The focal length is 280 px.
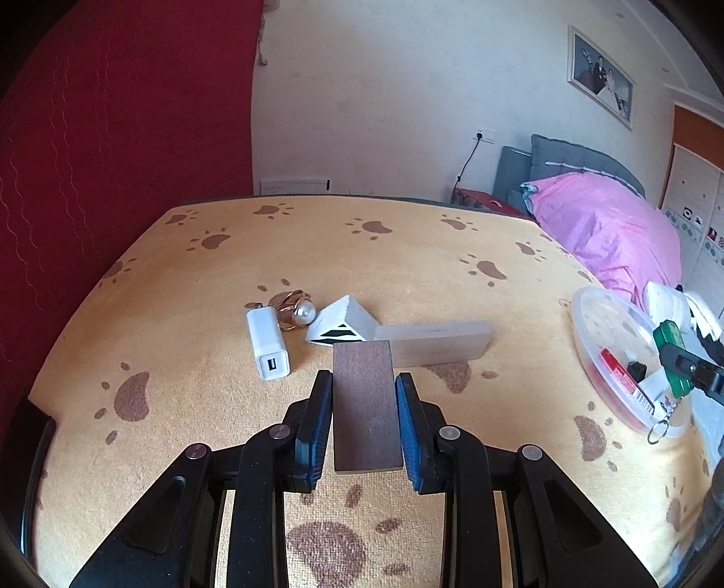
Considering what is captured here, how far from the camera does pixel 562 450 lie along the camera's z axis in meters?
0.147

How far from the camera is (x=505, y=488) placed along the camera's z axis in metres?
0.062

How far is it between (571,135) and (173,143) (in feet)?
7.987

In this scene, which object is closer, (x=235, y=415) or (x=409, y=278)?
(x=235, y=415)

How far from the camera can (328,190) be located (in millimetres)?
1539

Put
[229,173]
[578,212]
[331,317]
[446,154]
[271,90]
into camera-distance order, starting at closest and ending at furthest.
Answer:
1. [331,317]
2. [229,173]
3. [578,212]
4. [271,90]
5. [446,154]

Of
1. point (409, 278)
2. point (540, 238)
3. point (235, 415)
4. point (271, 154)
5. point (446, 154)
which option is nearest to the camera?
point (235, 415)

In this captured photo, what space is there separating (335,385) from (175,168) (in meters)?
0.637

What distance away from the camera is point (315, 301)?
248 mm

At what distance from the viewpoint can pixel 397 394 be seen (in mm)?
114

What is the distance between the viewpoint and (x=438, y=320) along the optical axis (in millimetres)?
245

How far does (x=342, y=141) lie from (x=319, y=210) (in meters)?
1.233

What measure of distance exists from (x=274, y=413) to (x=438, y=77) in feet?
5.862

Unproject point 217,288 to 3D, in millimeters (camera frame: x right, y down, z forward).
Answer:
(-143, -19, 249)

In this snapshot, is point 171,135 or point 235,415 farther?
point 171,135

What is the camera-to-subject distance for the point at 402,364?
199 mm

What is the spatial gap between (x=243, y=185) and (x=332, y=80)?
0.758 meters

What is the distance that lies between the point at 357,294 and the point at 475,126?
5.636 feet

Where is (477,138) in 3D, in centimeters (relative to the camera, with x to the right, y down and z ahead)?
(72.2, -106.4, 141.1)

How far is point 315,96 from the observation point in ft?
3.863

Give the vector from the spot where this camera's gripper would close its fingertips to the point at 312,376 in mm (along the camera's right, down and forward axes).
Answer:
(-34, 13, 57)

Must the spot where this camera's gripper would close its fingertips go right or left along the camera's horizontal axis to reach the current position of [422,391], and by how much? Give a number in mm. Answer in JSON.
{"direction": "right", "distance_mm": 42}

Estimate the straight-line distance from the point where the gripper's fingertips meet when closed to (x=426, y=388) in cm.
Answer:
7.7

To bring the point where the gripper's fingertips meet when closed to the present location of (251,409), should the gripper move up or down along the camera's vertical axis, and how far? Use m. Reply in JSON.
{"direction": "down", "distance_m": 0.030}

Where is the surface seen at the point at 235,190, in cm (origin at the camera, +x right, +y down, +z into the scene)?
(-53.6, -49.5, 102.1)

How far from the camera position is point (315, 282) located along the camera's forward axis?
269 millimetres

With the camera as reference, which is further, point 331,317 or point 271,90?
point 271,90
